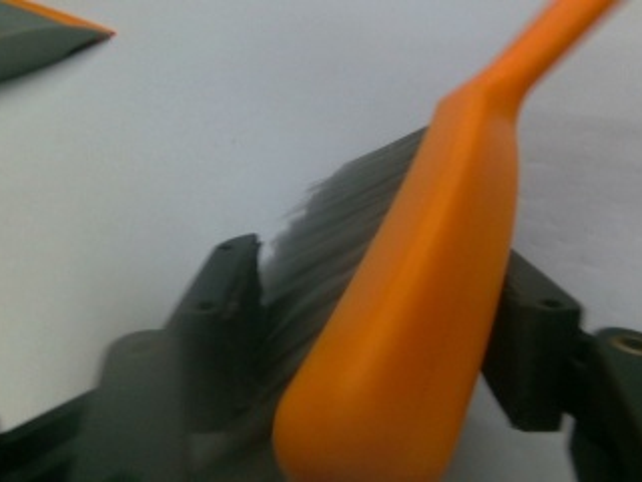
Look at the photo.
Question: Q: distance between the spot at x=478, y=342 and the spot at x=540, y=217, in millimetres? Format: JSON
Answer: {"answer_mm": 100}

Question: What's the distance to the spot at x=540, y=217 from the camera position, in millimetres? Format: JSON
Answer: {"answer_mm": 156}

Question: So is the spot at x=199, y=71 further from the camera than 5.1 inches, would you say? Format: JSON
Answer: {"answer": true}

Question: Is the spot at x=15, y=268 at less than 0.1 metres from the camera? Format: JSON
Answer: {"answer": false}

